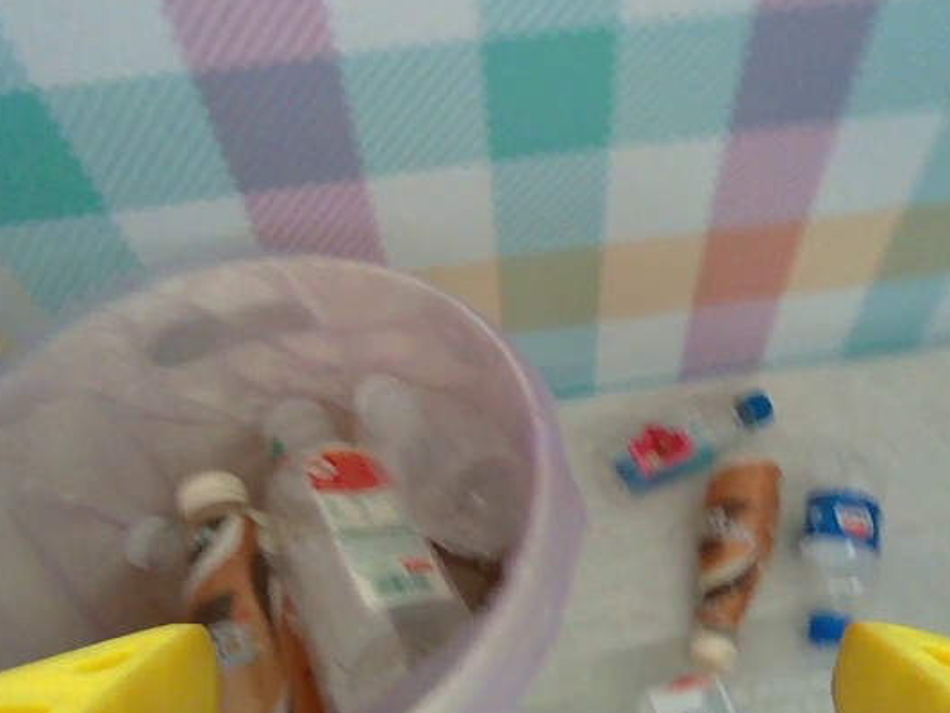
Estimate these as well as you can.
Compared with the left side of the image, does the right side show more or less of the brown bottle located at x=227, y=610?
Less
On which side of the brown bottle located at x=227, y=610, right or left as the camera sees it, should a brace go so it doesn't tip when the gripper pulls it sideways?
Right
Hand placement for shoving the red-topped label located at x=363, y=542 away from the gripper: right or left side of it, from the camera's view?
Right
